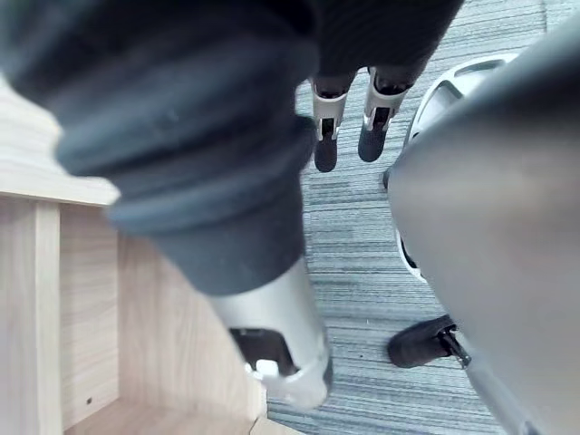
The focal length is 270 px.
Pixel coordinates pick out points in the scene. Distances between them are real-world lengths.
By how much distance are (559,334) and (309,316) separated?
0.263ft

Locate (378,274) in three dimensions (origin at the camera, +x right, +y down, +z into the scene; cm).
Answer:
(20.4, 9.8, 57.8)

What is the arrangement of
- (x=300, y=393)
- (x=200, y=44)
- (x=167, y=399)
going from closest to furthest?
1. (x=200, y=44)
2. (x=300, y=393)
3. (x=167, y=399)

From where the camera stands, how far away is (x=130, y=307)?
650 mm

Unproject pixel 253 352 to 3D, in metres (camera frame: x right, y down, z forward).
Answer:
(-0.007, 0.032, 0.071)

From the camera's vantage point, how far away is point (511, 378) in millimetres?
112

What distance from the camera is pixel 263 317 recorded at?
0.230ft

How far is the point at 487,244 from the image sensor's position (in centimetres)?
9.7

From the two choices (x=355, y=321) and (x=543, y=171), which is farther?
(x=355, y=321)

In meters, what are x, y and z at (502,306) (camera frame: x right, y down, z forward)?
(0.081, 0.029, 0.100)

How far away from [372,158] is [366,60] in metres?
0.139

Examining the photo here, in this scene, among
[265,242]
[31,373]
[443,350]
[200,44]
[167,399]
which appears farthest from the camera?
[167,399]

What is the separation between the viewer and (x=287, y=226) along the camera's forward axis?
6.8 cm

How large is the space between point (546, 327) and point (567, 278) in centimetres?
2.1

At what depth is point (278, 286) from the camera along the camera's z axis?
7.2 centimetres

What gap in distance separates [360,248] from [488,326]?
0.488 m

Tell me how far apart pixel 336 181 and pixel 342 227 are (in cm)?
10.3

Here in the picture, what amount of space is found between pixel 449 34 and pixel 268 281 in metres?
0.715

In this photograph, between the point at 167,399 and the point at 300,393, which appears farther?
the point at 167,399

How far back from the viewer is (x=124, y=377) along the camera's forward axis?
2.120 ft

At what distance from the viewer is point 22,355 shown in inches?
8.28

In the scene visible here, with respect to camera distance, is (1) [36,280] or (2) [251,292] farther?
(1) [36,280]

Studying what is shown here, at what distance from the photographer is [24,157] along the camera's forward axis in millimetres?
216
